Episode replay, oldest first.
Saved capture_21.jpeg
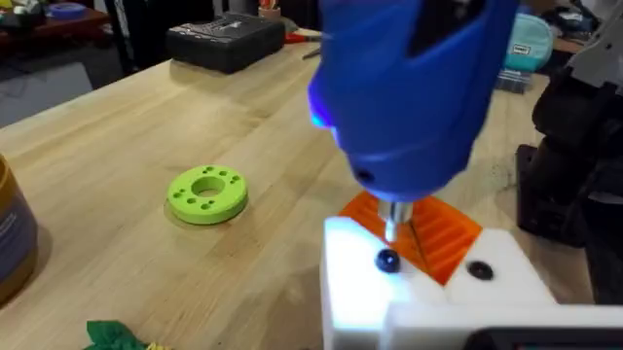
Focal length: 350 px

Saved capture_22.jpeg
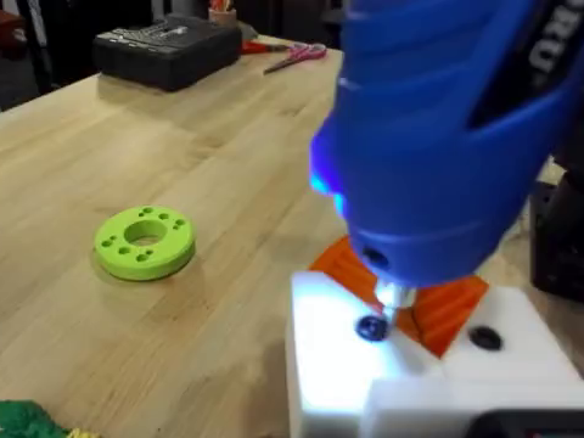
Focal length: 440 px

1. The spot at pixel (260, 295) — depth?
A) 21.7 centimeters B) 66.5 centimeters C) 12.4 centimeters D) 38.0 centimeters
D
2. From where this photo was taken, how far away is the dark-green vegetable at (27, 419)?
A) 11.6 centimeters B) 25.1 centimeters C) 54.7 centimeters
B
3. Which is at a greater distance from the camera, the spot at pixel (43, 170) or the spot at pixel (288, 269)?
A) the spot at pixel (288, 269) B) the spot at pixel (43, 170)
B
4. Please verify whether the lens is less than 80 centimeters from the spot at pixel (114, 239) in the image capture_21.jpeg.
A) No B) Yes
B
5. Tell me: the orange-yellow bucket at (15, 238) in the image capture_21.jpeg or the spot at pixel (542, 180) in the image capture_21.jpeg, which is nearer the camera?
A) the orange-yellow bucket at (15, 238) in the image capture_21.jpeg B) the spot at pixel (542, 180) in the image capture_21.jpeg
A
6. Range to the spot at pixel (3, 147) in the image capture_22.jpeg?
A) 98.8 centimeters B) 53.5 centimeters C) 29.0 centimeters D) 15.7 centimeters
B
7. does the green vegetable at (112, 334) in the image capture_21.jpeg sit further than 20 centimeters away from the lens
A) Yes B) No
A
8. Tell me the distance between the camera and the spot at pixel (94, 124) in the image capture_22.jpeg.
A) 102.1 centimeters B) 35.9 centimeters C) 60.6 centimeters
C
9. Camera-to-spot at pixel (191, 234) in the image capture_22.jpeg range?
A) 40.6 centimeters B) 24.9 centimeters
A
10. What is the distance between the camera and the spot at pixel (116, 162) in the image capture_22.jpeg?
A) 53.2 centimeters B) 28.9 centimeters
A
